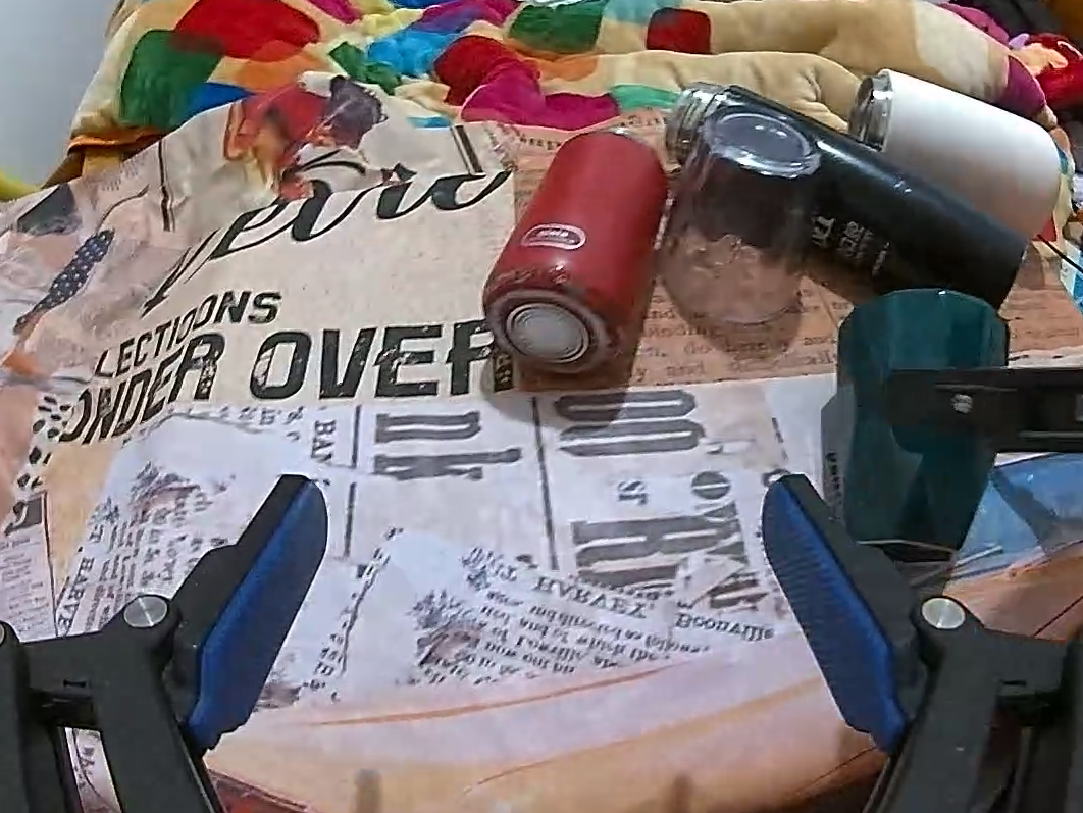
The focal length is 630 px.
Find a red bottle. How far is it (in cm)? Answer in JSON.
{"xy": [569, 283], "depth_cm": 22.2}
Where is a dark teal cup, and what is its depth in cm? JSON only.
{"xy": [897, 490], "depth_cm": 17.3}
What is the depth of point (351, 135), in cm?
48.1
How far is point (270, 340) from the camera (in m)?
0.28
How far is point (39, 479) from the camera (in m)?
0.26
